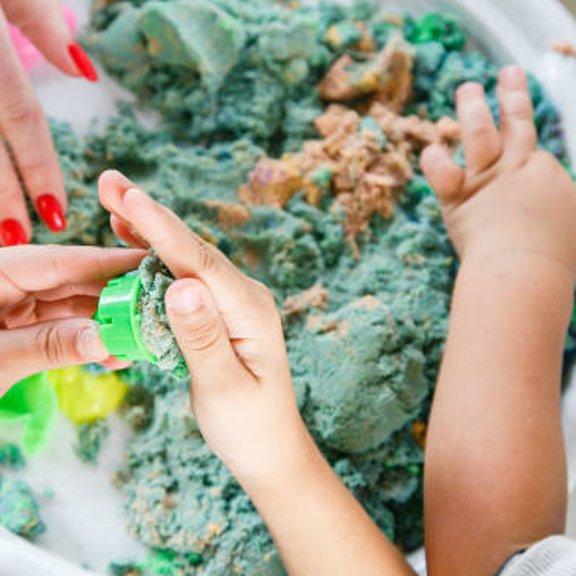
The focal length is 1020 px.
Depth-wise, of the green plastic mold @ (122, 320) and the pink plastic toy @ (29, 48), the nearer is the green plastic mold.
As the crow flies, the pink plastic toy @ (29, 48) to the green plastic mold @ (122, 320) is 24 cm.
